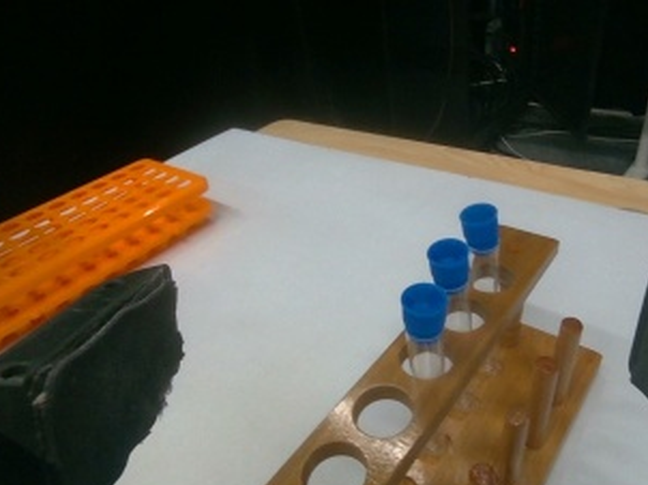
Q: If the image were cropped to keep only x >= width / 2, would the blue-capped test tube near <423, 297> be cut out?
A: no
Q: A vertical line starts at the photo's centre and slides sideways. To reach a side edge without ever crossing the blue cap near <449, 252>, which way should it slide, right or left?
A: left
